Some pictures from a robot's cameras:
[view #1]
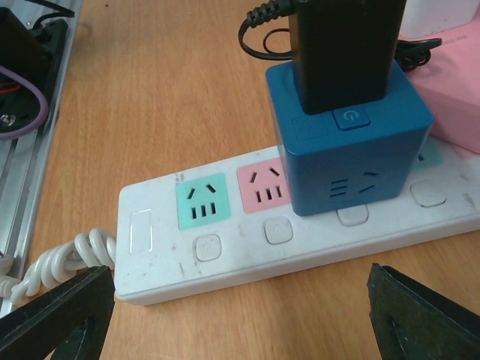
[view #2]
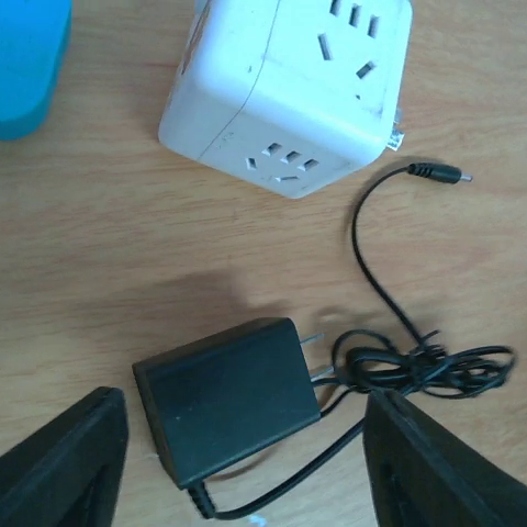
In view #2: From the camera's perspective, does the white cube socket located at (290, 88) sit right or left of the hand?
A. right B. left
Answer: A. right
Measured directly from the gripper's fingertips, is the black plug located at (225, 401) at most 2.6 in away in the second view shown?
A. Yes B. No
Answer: A. Yes
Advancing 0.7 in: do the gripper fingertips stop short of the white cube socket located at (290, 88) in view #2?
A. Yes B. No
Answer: A. Yes
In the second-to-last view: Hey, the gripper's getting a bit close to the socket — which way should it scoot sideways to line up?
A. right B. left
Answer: A. right
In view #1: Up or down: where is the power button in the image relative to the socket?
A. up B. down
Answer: A. up
